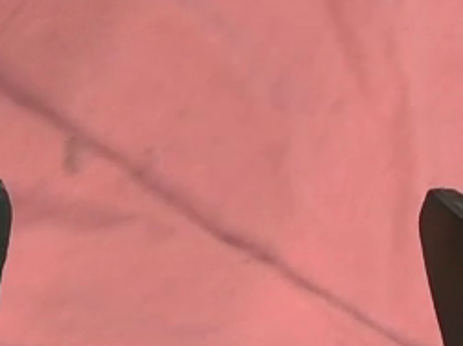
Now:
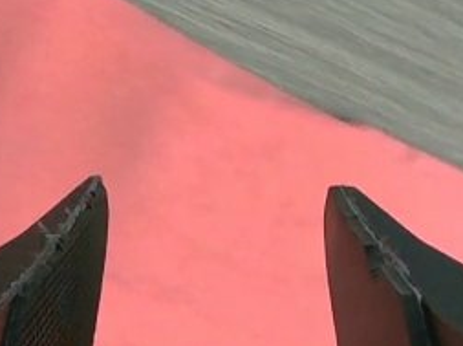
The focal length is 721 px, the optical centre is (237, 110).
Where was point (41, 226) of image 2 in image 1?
on the gripper
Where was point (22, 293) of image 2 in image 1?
on the gripper
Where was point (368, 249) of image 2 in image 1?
on the gripper
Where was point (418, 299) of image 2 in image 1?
on the gripper
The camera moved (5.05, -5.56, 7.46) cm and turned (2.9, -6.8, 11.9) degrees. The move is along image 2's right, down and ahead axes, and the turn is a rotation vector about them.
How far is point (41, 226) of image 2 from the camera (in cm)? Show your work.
Match in image 1: it moves with the camera, so can't triangulate
Depth ≈ 11.7 cm
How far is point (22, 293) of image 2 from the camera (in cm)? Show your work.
Match in image 1: it moves with the camera, so can't triangulate
Depth ≈ 8.7 cm
